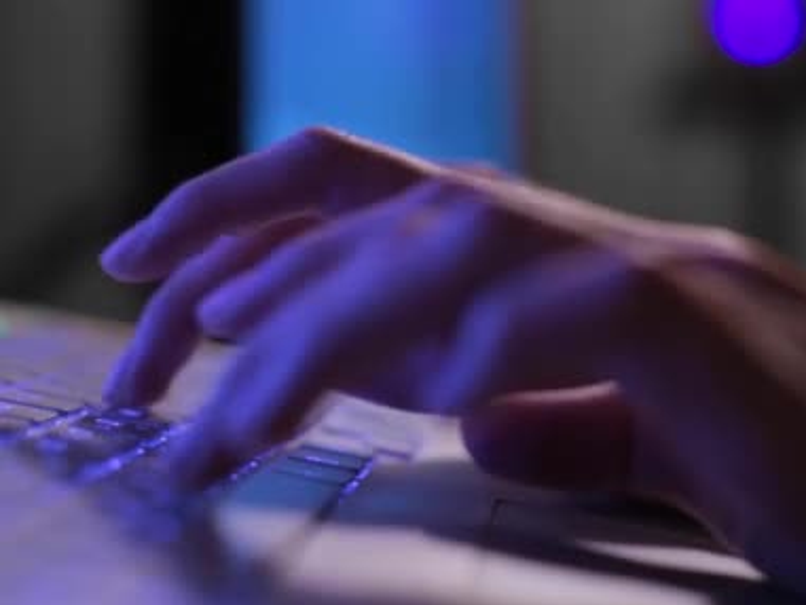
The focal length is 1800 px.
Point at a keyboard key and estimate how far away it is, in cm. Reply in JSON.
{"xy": [314, 470], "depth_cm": 33.1}
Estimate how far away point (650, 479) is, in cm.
34.3
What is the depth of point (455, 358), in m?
0.302
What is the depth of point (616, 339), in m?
0.297
